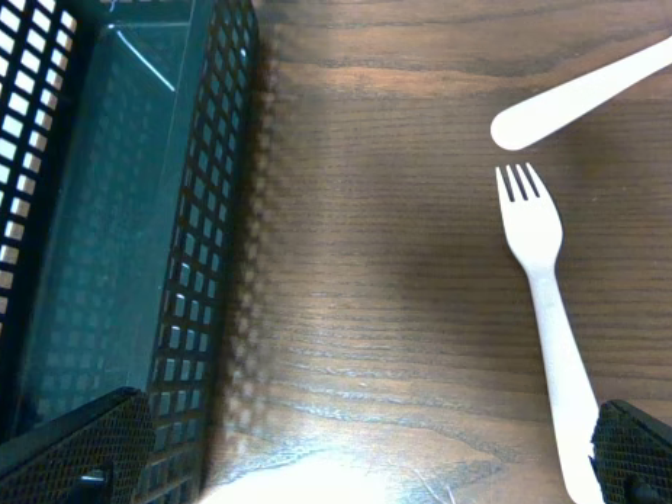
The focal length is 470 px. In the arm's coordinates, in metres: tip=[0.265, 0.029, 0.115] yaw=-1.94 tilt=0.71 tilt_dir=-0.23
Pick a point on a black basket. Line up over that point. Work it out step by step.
Black basket: at (80, 99)
Where the gripper would land: (399, 409)
Gap right in the image ~ -0.180 m
Gap up in the image ~ 0.165 m
Image right, in the arm's axes = (cos(yaw), sin(yaw)) = (cos(-1.94), sin(-1.94)) = (-0.361, -0.933)
Image up, in the arm's axes = (-sin(yaw), cos(yaw)) = (0.933, -0.361)
Move = gap right * image right + gap up * image up = -0.180 * (-0.361, -0.933) + 0.165 * (0.933, -0.361) = (0.219, 0.108) m
New position = tip + move = (0.265, 0.029) + (0.219, 0.108) = (0.484, 0.137) m
Distance to move = sqrt(0.219**2 + 0.108**2) = 0.244 m
Lined up to begin with (within 0.02 m)? 0.244 >= 0.02, so no
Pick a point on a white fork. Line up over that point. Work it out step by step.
White fork: at (529, 211)
Where the gripper would land: (399, 409)
Gap right in the image ~ 0.062 m
Gap up in the image ~ 0.091 m
Image right, in the arm's axes = (cos(yaw), sin(yaw)) = (cos(-1.94), sin(-1.94)) = (-0.361, -0.933)
Image up, in the arm's axes = (-sin(yaw), cos(yaw)) = (0.933, -0.361)
Move = gap right * image right + gap up * image up = 0.062 * (-0.361, -0.933) + 0.091 * (0.933, -0.361) = (0.063, -0.091) m
New position = tip + move = (0.265, 0.029) + (0.063, -0.091) = (0.328, -0.062) m
Distance to move = sqrt(0.063**2 + (-0.091)**2) = 0.111 m
Lined up to begin with (within 0.02 m)? 0.111 >= 0.02, so no
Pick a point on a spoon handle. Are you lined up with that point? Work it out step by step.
Spoon handle: at (536, 116)
Where the gripper would land: (399, 409)
Gap right in the image ~ 0.072 m
Gap up in the image ~ 0.144 m
Image right, in the arm's axes = (cos(yaw), sin(yaw)) = (cos(-1.94), sin(-1.94)) = (-0.361, -0.933)
Image up, in the arm's axes = (-sin(yaw), cos(yaw)) = (0.933, -0.361)
Move = gap right * image right + gap up * image up = 0.072 * (-0.361, -0.933) + 0.144 * (0.933, -0.361) = (0.108, -0.119) m
New position = tip + move = (0.265, 0.029) + (0.108, -0.119) = (0.373, -0.090) m
Distance to move = sqrt(0.108**2 + (-0.119)**2) = 0.161 m
Lined up (within 0.02 m)? 0.161 >= 0.02, so no
